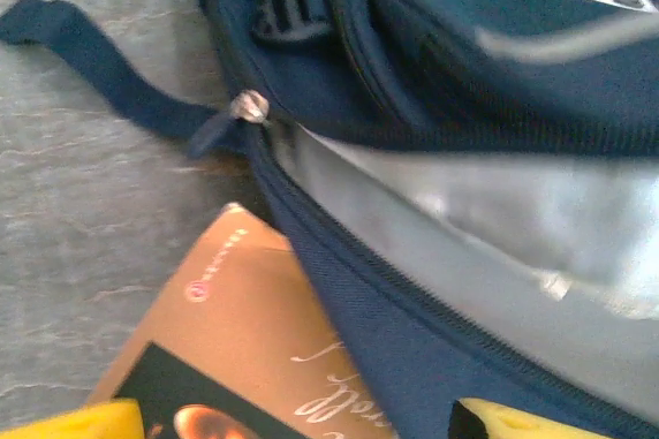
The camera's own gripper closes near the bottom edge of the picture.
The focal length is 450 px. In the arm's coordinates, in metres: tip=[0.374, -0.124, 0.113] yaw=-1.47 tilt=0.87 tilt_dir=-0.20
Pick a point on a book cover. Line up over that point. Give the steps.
Book cover: pixel (233, 358)
Going straight down, the gripper lands at: (222, 427)
Error right in the picture: about 0.004 m
Error up in the picture: about 0.026 m
Picture right, in the arm's axes = (cos(yaw), sin(yaw)) = (cos(-1.47), sin(-1.47)) = (0.101, -0.995)
Picture up, in the arm's axes = (-sin(yaw), cos(yaw)) = (0.995, 0.101)
Move = error right * picture right + error up * picture up = 0.004 * (0.101, -0.995) + 0.026 * (0.995, 0.101) = (0.026, -0.001) m
New position = tip + move = (0.374, -0.124) + (0.026, -0.001) = (0.400, -0.125) m
Length of the move = sqrt(0.026^2 + (-0.001)^2) = 0.026 m
Lined up before the move (within 0.02 m)? 0.026 >= 0.02, so no
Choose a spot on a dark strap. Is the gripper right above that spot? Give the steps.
Dark strap: pixel (84, 60)
Going straight down, the gripper lands at: (222, 427)
Error right in the picture: about -0.070 m
Error up in the picture: about 0.161 m
Picture right, in the arm's axes = (cos(yaw), sin(yaw)) = (cos(-1.47), sin(-1.47)) = (0.101, -0.995)
Picture up, in the arm's axes = (-sin(yaw), cos(yaw)) = (0.995, 0.101)
Move = error right * picture right + error up * picture up = -0.070 * (0.101, -0.995) + 0.161 * (0.995, 0.101) = (0.153, 0.086) m
New position = tip + move = (0.374, -0.124) + (0.153, 0.086) = (0.527, -0.038) m
Length of the move = sqrt(0.153^2 + 0.086^2) = 0.176 m
Lined up (within 0.02 m)? 0.176 >= 0.02, so no
